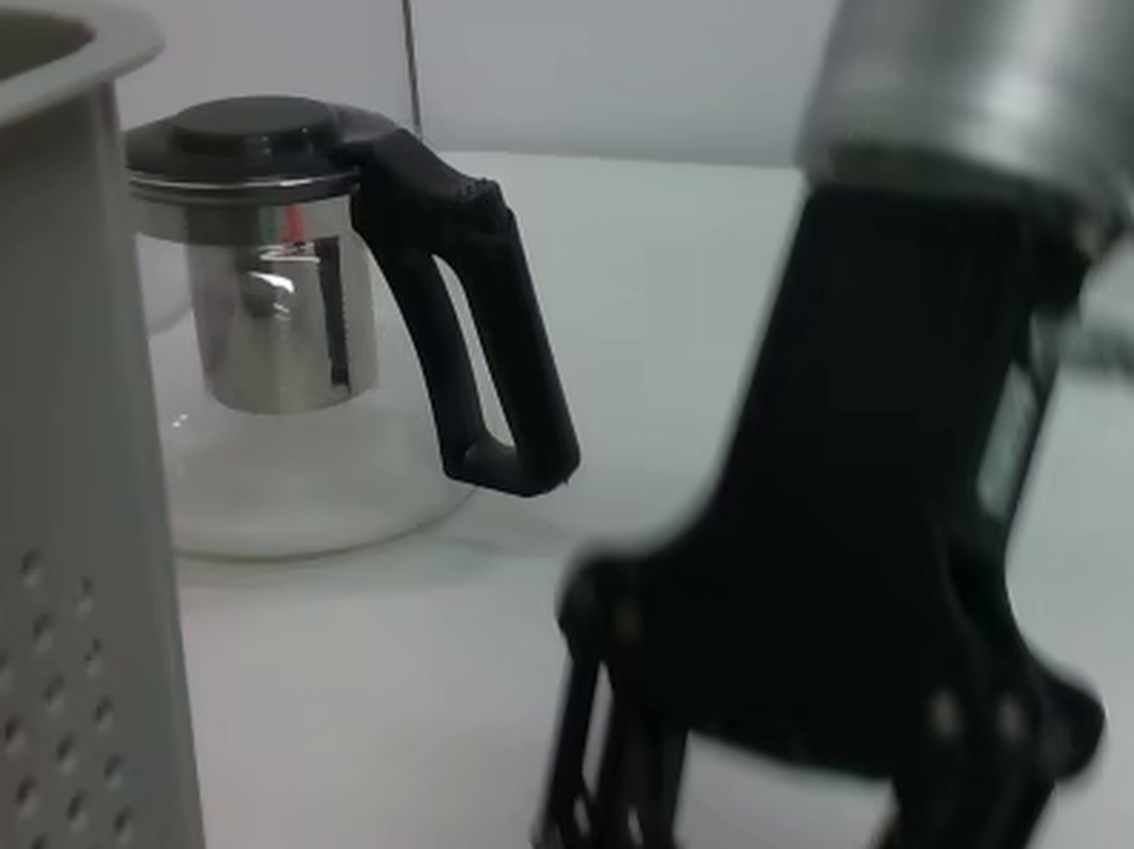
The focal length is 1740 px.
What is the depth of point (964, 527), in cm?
25.9
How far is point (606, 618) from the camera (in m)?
0.28
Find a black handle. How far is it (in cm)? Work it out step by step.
Location: (415, 212)
Opposite edges: (399, 128), (536, 492)
Apparent size = √((536 − 399)² + (492 − 128)²) = 389 px
Physical size ≈ 10.8 cm
Depth = focal length × physical size ÷ apparent size = 1740 × 10.8 ÷ 389 = 48.3 cm
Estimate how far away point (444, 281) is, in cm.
49.7
